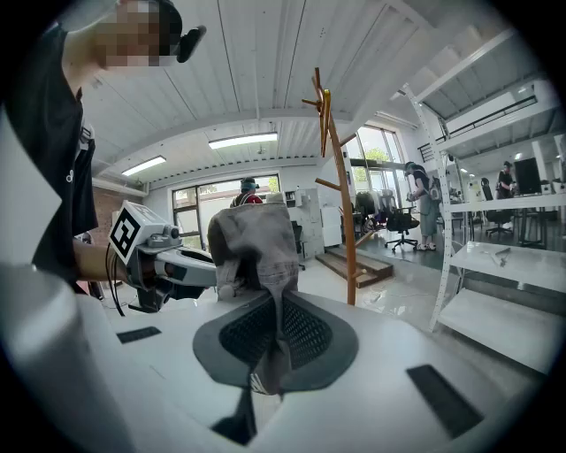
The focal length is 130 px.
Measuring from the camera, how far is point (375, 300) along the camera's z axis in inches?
51.29

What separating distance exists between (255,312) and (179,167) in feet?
15.303

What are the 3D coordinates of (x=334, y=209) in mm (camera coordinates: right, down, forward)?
(1423, -414, 3457)

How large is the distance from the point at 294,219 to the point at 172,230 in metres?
3.264

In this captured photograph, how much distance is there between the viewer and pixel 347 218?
1.484 feet

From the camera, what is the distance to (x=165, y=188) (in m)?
3.674

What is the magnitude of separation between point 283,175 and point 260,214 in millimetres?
3896

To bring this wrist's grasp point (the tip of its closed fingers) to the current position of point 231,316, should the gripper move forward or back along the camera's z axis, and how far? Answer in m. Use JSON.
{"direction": "back", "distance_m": 0.042}

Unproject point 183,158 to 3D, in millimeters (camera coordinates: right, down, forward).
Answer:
(-2568, -1718, 2826)

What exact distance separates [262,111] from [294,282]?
8.369 feet

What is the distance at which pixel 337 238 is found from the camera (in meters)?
3.409

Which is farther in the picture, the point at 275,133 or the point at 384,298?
the point at 275,133

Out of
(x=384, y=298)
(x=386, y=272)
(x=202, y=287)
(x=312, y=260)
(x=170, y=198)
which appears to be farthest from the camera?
(x=170, y=198)

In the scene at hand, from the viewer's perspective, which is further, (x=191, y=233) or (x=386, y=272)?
(x=191, y=233)

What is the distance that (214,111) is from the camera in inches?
63.23

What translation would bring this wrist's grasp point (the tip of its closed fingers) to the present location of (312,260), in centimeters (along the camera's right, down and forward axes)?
(76.2, 83.5, 308.6)

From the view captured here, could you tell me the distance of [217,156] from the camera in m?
3.110

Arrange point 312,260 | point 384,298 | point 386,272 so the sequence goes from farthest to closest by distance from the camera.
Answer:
point 312,260
point 386,272
point 384,298

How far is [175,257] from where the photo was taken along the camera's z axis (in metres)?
0.146

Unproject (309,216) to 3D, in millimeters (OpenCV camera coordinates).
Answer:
(727, -214, 3424)

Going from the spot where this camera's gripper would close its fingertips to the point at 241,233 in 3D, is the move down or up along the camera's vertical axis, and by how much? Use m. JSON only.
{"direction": "up", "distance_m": 0.046}

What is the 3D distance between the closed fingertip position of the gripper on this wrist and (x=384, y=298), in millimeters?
1921

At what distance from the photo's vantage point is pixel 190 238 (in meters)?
3.892

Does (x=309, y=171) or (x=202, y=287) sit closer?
(x=202, y=287)

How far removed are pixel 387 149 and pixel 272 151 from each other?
4.724 m

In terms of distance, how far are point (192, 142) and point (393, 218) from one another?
4.308 m

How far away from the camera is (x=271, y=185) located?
3968mm
